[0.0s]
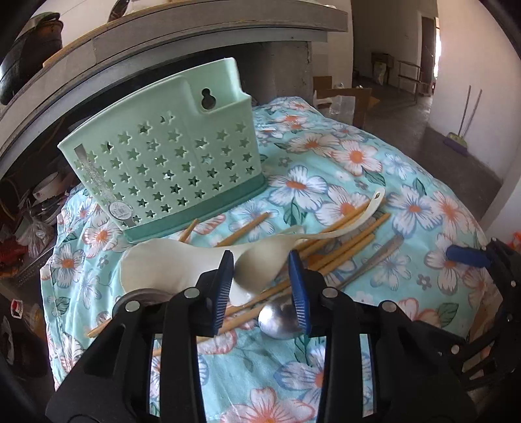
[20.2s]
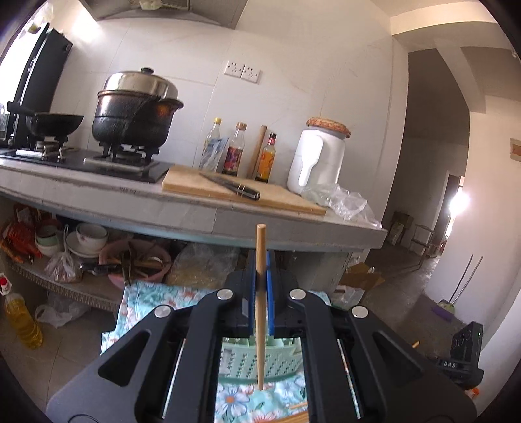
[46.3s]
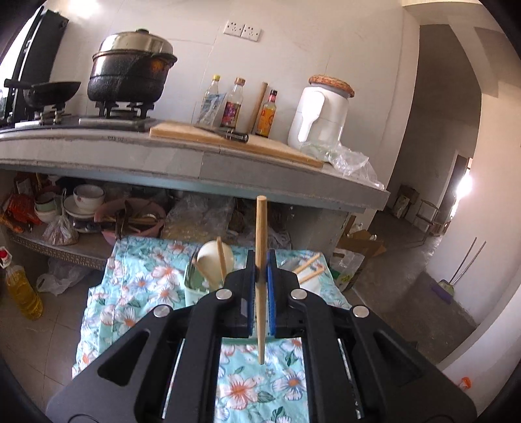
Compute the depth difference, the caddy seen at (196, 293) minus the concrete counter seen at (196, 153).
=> Around -13.7 cm, I think.
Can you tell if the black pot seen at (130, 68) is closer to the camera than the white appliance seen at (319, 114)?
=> Yes
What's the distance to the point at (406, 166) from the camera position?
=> The camera is 369.2 cm from the point at (406, 166).
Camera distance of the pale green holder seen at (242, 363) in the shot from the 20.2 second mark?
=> 25.1 cm.
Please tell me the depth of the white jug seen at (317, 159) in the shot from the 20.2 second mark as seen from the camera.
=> Roughly 77.0 cm.
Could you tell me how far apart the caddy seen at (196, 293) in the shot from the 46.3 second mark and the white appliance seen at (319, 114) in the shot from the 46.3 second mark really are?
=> The distance is about 72.2 cm.
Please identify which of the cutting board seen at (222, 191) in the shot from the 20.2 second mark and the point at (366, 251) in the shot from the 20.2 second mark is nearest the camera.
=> It looks like the cutting board seen at (222, 191) in the shot from the 20.2 second mark is nearer.
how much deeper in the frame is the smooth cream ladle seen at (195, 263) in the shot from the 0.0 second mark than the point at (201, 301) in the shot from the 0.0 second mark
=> It's 8.0 cm deeper.
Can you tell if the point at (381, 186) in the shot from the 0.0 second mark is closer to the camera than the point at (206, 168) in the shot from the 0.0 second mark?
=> No
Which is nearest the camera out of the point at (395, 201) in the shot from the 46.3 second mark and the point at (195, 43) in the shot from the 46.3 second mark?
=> Should be the point at (195, 43) in the shot from the 46.3 second mark.
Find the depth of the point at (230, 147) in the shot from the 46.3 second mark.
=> 40.7 cm from the camera.
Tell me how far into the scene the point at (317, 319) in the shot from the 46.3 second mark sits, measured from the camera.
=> The depth is 6.3 cm.
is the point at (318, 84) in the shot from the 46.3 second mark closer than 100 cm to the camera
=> Yes
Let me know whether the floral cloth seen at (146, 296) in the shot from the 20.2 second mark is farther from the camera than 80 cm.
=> No
